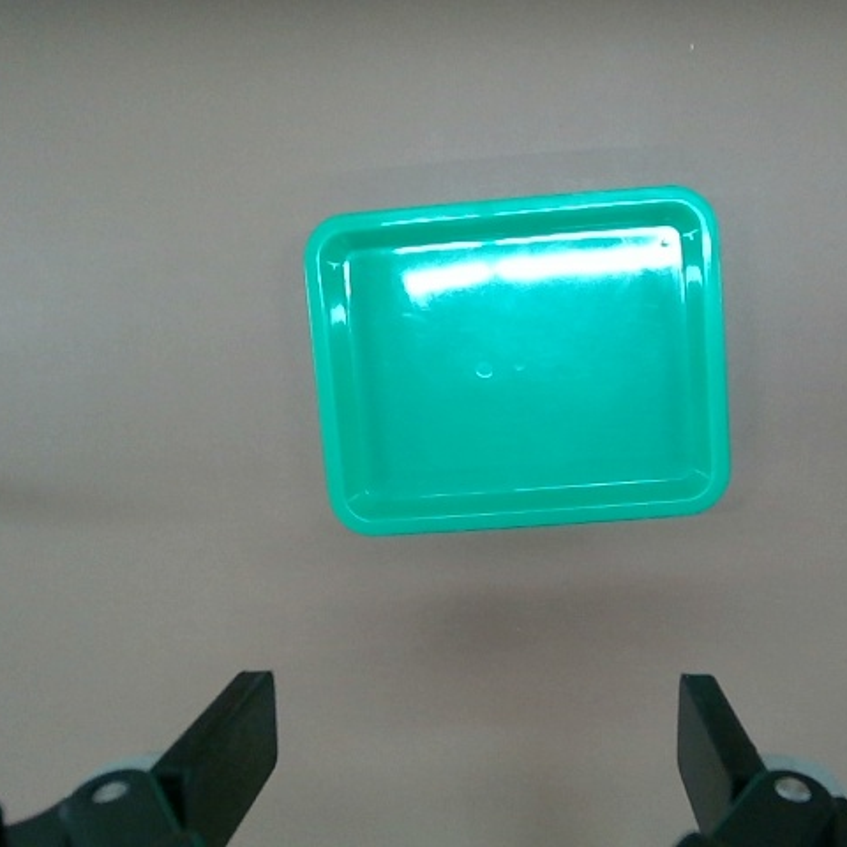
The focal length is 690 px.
Taken left-right from the claw, the green tray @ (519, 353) is located 0.007 metres to the right.
The distance from the camera to the green tray is 0.580 metres.
On the wrist cam picture, the green tray is away from where the fingers aim, vertically, by 0.091 metres up.
